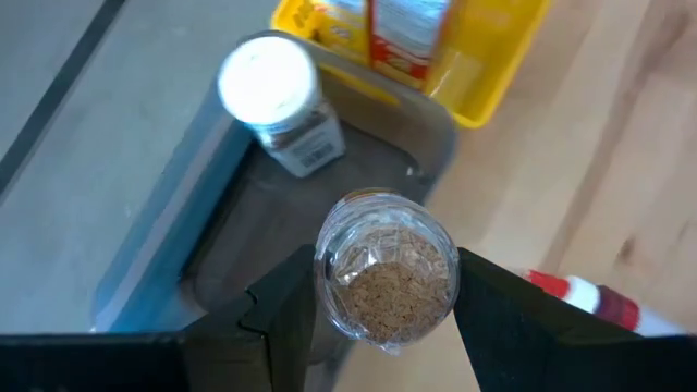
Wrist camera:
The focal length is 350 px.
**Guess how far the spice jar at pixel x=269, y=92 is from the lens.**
Looks like 163 mm.

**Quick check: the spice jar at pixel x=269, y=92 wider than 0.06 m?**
no

